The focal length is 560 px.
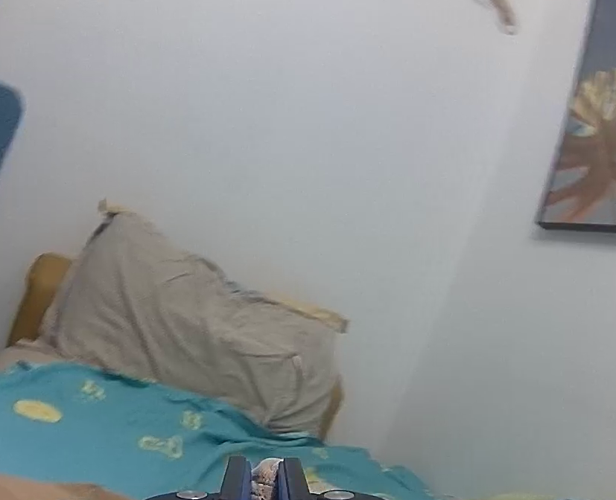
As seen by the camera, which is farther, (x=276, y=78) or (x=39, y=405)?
(x=276, y=78)

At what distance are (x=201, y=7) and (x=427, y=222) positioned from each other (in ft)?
2.960

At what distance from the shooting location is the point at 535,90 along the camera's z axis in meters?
1.677

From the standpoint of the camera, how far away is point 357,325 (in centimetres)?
156.9

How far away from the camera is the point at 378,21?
1585 mm

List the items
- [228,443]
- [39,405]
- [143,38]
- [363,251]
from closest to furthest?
1. [39,405]
2. [228,443]
3. [143,38]
4. [363,251]

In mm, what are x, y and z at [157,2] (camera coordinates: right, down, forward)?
(-391, -688, 1368)

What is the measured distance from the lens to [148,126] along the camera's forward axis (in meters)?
1.370

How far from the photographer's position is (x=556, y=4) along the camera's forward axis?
174.3 cm

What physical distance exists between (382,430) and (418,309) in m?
0.383

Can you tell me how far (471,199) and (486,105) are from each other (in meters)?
0.324

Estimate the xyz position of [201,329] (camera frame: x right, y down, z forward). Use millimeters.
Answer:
(-236, 174, 1203)

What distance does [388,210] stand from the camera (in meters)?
1.601

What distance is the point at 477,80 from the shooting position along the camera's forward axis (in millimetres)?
1702

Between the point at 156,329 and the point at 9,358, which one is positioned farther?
the point at 156,329

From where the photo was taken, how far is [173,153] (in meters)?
1.392

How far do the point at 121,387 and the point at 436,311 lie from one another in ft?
3.298

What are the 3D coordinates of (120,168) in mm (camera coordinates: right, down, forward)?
(-472, -217, 1348)

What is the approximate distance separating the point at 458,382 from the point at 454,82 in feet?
3.033

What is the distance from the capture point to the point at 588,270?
1220 millimetres

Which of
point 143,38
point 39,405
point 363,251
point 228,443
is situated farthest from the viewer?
point 363,251

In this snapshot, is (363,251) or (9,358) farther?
(363,251)

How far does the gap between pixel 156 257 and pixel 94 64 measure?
1.845 feet
